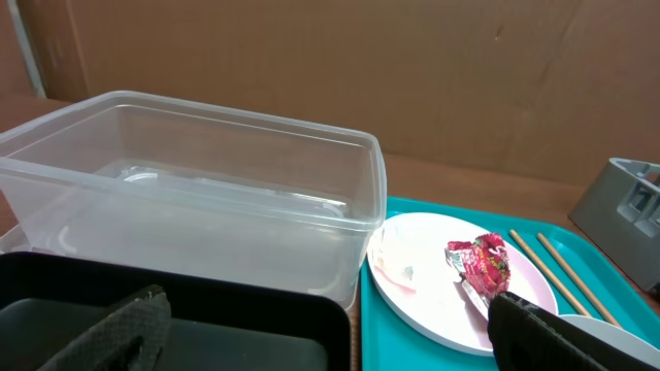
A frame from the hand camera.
From the hand camera's perspective, the small plate at <434, 307> is offset from the gripper centerline by 16.5 cm down.
The axial distance from the jaws to the crinkled red snack wrapper is 20.4 cm.
Measured left/right from the fingertips, the crinkled red snack wrapper sits 15.2 cm to the right.
For the fingertips to be even with the small plate at <434, 307>, the arm must advance 15.8 cm.
